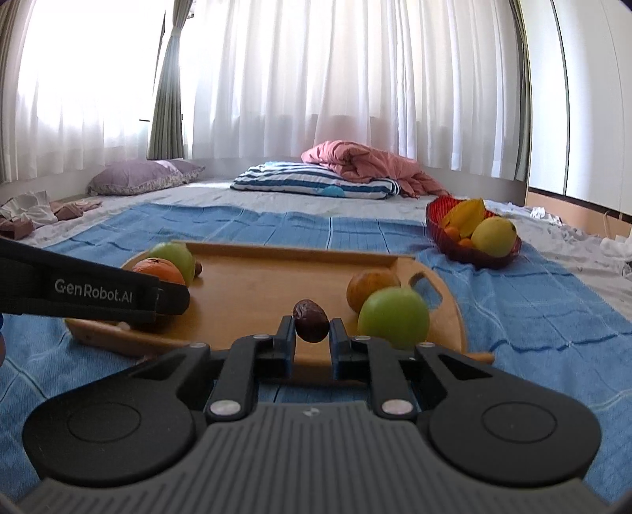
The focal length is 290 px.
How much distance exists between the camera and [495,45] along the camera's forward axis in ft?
4.229

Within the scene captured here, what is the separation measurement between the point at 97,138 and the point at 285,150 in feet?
3.582

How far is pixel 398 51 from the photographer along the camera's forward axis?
1422mm

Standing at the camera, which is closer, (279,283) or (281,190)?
(279,283)

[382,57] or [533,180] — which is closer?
[533,180]

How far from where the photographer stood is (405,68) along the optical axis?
4.742 ft

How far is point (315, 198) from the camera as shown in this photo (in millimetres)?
1138

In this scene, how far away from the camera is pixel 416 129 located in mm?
1555

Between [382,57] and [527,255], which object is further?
[382,57]

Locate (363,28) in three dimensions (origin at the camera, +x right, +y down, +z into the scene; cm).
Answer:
(31.5, -135.2, 139.2)

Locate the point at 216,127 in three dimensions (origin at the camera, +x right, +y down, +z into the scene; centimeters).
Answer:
(-60.9, -79.4, 169.4)

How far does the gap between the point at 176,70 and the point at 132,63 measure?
304 mm

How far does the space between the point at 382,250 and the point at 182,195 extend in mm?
890

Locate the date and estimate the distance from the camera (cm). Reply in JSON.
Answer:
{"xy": [310, 320], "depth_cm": 13.7}

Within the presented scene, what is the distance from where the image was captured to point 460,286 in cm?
36.0

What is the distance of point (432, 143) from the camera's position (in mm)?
1574

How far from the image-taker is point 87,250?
42.5cm

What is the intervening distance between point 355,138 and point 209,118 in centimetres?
93.6
